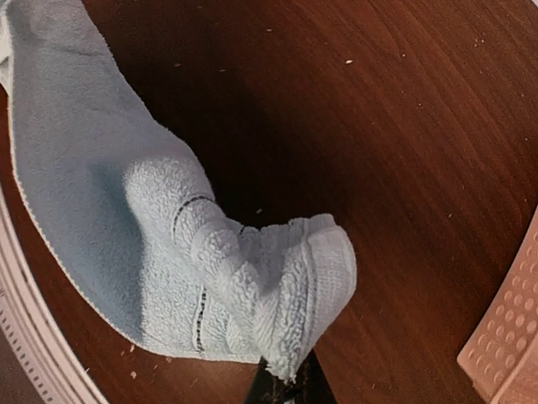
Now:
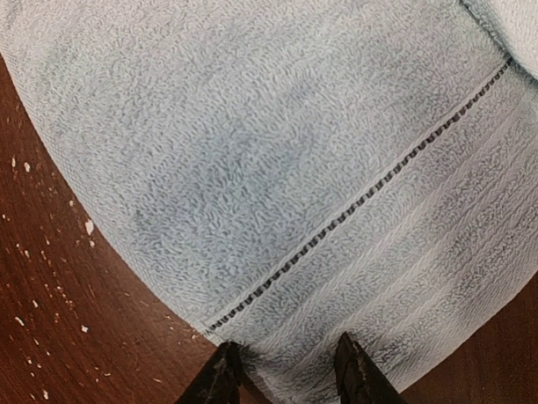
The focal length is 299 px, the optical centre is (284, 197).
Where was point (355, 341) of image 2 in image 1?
on the gripper
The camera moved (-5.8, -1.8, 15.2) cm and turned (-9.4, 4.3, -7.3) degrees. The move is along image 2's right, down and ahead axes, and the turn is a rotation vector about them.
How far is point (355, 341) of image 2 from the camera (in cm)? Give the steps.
Same point in image 1: it moves with the camera, so can't triangulate
Estimated depth ≈ 8.7 cm
